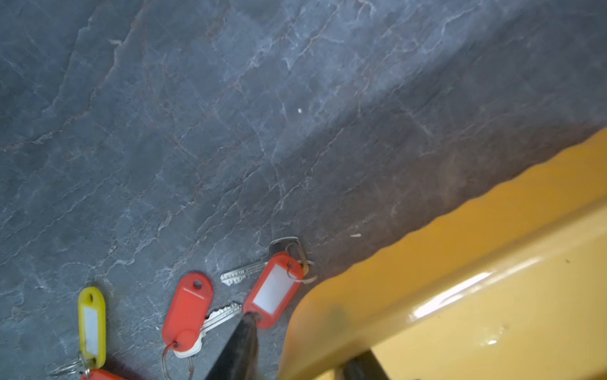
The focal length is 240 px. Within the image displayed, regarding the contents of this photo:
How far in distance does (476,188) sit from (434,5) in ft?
0.292

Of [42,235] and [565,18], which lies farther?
[42,235]

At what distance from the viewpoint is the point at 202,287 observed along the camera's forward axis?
0.467ft

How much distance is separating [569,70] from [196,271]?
8.72 inches

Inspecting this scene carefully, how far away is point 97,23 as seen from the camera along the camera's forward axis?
0.125m

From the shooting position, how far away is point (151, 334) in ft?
0.494

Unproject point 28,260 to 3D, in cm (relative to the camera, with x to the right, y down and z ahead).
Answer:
(-17.6, 4.2, 14.6)

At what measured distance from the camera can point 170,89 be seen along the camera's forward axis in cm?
12.9

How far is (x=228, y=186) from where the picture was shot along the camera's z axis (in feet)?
0.445

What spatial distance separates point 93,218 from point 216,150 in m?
0.087

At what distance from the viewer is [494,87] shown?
124 millimetres

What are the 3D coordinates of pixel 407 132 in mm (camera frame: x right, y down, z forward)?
(55, -28, 128)

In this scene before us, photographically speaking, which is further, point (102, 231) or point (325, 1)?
point (102, 231)

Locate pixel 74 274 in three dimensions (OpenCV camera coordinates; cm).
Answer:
(-14.6, 5.0, 14.7)

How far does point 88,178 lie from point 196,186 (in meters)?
0.067

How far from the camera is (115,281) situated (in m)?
0.146

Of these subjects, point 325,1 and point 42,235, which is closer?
point 325,1

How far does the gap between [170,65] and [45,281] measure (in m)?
0.152

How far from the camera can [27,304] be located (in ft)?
0.495

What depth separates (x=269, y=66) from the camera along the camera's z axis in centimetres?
12.6

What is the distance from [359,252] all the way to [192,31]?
0.146 m
